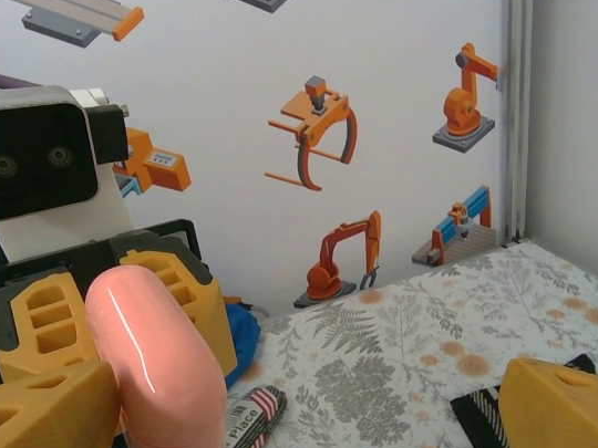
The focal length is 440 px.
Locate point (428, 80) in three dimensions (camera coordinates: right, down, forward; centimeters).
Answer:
(21.8, -24.3, 73.0)

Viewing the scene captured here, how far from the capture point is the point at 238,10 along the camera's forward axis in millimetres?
623

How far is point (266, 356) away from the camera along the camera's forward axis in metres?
0.649

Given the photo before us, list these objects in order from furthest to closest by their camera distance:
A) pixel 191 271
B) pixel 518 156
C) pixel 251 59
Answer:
pixel 518 156 → pixel 251 59 → pixel 191 271

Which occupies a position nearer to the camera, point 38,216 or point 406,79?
point 38,216

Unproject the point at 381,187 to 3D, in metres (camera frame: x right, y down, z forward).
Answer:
(0.149, -0.066, 0.783)

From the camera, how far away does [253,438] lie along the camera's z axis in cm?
49.0

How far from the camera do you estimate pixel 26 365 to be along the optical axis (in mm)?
121

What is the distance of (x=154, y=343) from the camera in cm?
9.9

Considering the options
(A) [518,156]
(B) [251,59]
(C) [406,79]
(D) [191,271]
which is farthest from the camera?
(A) [518,156]

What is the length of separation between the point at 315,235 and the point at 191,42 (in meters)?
0.370

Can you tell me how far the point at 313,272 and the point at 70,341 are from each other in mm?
684

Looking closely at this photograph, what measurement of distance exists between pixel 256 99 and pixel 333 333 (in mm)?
381

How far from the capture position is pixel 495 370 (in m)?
0.543

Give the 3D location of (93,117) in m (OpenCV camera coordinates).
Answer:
(-0.081, -0.042, 0.172)

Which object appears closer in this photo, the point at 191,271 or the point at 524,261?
the point at 191,271

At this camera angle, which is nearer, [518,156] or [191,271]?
[191,271]

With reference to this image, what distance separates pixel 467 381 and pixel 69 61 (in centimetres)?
67.2

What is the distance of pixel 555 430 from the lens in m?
0.074

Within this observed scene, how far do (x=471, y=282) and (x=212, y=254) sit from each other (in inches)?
17.27

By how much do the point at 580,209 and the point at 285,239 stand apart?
1.711ft

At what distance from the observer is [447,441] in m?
0.467

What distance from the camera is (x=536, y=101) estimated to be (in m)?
0.779
